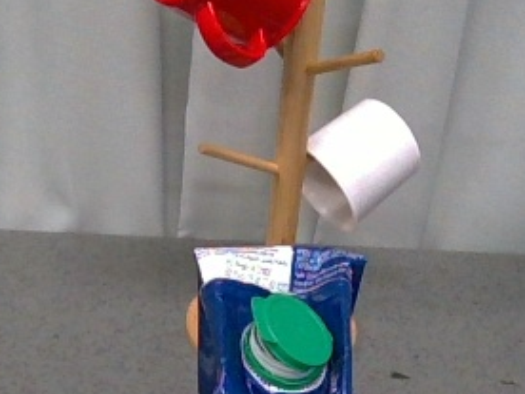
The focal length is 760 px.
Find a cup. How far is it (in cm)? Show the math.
Position in the image: (364, 153)
Endpoints: (311, 201), (400, 118)
Span in the image = sqrt((400 - 311)^2 + (201 - 118)^2) = 122 px
Physical span ≈ 8.6 cm
Depth = focal length * physical span / span in the image = 760 * 8.6 / 122 = 53.6 cm
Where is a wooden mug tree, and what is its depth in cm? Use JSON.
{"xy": [301, 48], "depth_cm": 45.7}
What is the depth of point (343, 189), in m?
0.499
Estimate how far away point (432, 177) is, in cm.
67.7
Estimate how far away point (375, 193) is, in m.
0.514
